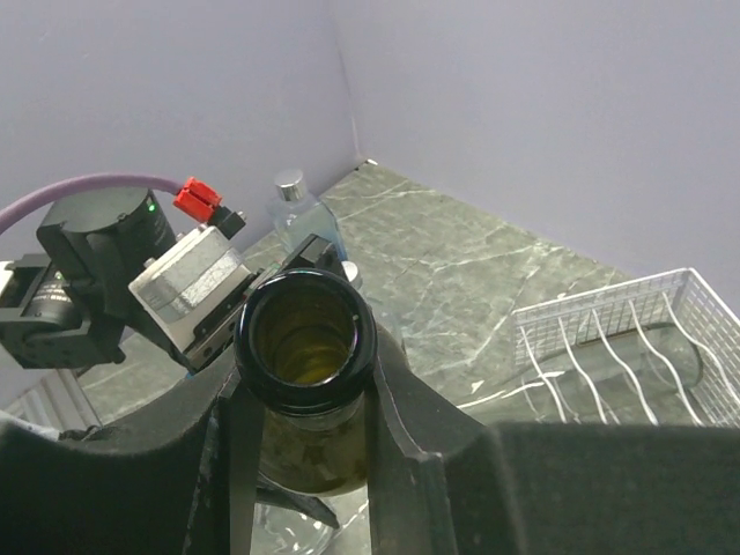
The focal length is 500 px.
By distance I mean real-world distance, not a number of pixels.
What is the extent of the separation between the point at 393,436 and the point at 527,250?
0.800 m

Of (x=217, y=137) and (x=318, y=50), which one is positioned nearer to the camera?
(x=217, y=137)

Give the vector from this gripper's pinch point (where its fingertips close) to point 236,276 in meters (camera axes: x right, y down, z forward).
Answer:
(-0.055, -0.018, 0.113)

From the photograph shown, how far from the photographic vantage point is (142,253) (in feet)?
0.941

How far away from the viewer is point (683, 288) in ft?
1.870

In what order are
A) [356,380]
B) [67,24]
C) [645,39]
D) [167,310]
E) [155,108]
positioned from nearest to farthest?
[356,380] → [167,310] → [645,39] → [67,24] → [155,108]

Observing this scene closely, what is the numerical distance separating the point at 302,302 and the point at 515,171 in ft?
2.492

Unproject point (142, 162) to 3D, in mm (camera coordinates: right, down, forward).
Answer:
(-363, -183, 773)

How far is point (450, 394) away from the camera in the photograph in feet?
2.234

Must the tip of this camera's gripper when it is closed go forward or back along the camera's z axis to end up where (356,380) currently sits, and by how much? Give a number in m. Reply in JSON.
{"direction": "back", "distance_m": 0.045}

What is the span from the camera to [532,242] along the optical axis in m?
0.842

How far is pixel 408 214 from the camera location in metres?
0.944

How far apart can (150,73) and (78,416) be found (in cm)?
54.4

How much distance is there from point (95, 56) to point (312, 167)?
46.1 centimetres

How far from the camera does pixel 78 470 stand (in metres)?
0.042

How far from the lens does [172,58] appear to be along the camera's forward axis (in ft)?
2.423

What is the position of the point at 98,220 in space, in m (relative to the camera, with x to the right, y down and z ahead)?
(-0.153, -0.032, 0.271)

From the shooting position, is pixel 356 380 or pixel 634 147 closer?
pixel 356 380

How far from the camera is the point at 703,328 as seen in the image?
21.82 inches

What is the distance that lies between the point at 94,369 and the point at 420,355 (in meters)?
0.551

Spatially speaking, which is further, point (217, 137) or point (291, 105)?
point (291, 105)

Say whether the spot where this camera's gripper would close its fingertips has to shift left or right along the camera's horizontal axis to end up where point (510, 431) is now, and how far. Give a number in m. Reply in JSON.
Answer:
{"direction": "right", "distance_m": 0.026}

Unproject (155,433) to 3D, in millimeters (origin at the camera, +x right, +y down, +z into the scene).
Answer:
(-31, 22, 70)

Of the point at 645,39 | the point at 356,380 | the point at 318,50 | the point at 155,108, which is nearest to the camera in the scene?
the point at 356,380

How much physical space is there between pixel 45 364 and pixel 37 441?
0.363 metres

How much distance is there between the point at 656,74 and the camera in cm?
56.9

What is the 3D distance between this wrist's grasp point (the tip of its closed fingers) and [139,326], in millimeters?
225
